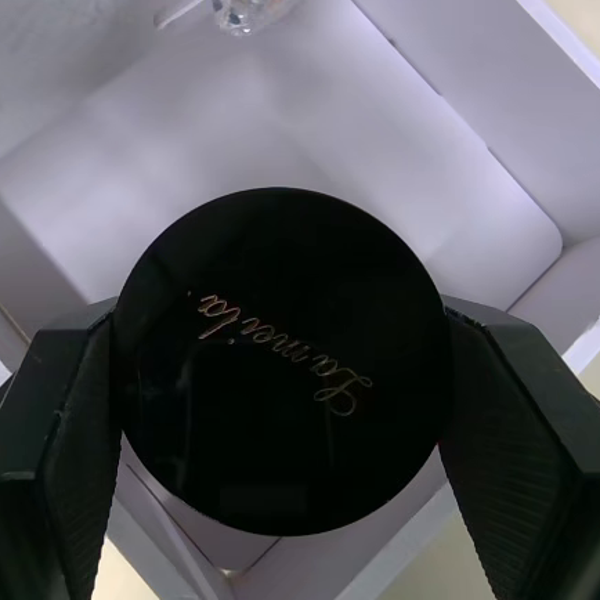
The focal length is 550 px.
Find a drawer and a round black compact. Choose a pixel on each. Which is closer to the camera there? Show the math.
Drawer: pixel (420, 94), depth ≈ 16.4 cm
Round black compact: pixel (282, 371), depth ≈ 7.9 cm
Comparison: 7.9 < 16.4
Closer to the camera: round black compact
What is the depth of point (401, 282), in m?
0.079
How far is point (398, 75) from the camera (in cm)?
16.4
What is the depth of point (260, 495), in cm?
7.9
